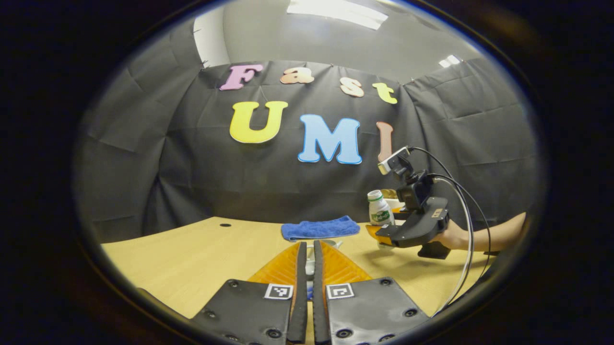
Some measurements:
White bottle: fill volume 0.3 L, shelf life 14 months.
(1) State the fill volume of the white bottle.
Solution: The white bottle's fill volume is 0.3 L.
(2) Please give distance of the point at x=342, y=239 from the folded blue cloth near x=320, y=229. I need it in cm. Answer in JSON.
Solution: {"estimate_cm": 10.9}
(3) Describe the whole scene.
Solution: A fisheye view looks past a gripper's two fingers onto a light wooden table with a blue cloth on it. At the right, a hand reaches in with a dark device, and a small white bottle is at its tip. Behind the table, dark fabric covers the wall, with colourful letters spelling "Fast UMI".
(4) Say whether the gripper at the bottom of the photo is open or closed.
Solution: Closed, or nearly so.
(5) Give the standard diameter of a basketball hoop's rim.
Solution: 18 inches (about 46 cm).
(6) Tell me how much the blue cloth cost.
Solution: I can't tell the cloth's price from the photo.
